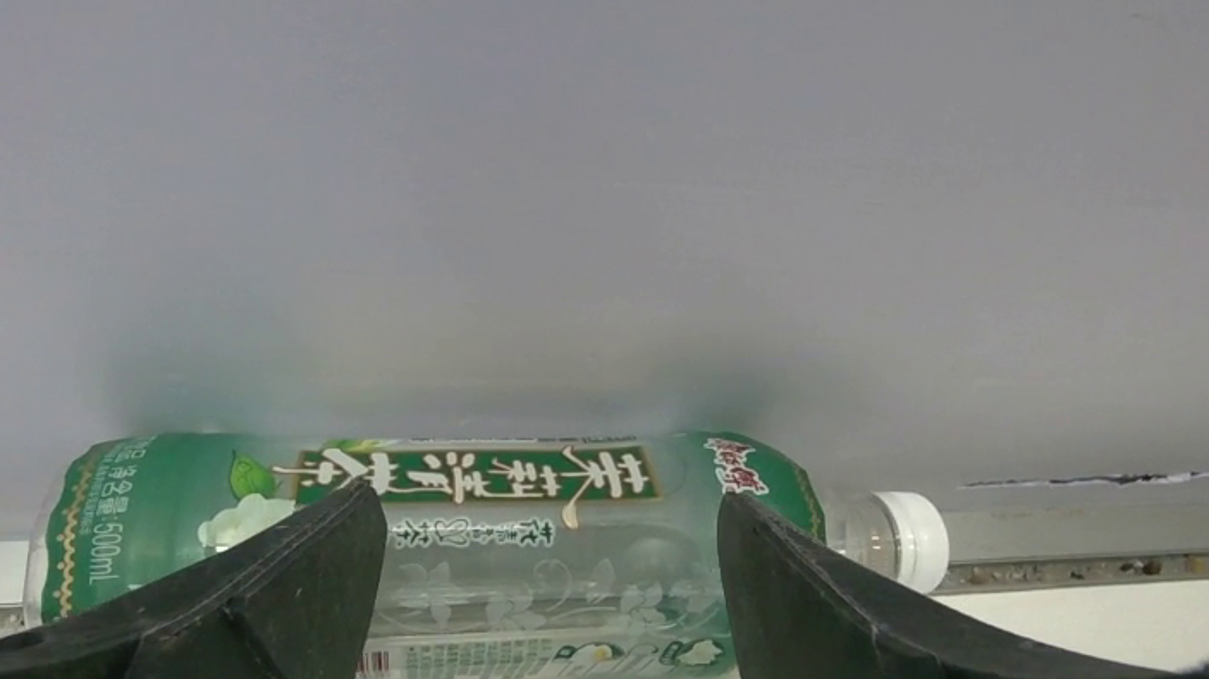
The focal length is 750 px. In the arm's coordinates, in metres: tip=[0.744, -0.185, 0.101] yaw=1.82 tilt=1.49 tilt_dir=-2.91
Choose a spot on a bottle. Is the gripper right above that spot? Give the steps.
Bottle: pixel (547, 583)
Going straight down, the gripper lands at: (532, 554)
Error right in the image ~ 0.004 m
Error up in the image ~ -0.005 m
Image right, in the arm's axes = (cos(yaw), sin(yaw)) = (cos(1.82), sin(1.82)) = (-0.247, 0.969)
Image up, in the arm's axes = (-sin(yaw), cos(yaw)) = (-0.969, -0.247)
Move = error right * image right + error up * image up = 0.004 * (-0.247, 0.969) + (-0.005) * (-0.969, -0.247) = (0.004, 0.005) m
Target = tip + move = (0.744, -0.185) + (0.004, 0.005) = (0.748, -0.180) m
Length of the move = sqrt(0.004**2 + 0.005**2) = 0.006 m
Lined up (within 0.02 m)? 0.006 < 0.02, so yes
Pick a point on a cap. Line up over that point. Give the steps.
Cap: pixel (917, 519)
Going straight down, the gripper lands at: (532, 554)
Error right in the image ~ 0.108 m
Error up in the image ~ 0.024 m
Image right, in the arm's axes = (cos(yaw), sin(yaw)) = (cos(1.82), sin(1.82)) = (-0.247, 0.969)
Image up, in the arm's axes = (-sin(yaw), cos(yaw)) = (-0.969, -0.247)
Move = error right * image right + error up * image up = 0.108 * (-0.247, 0.969) + 0.024 * (-0.969, -0.247) = (-0.050, 0.099) m
Target = tip + move = (0.744, -0.185) + (-0.050, 0.099) = (0.694, -0.086) m
Length of the move = sqrt((-0.050)**2 + 0.099**2) = 0.111 m
Lined up to begin with (within 0.02 m)? 0.111 >= 0.02, so no
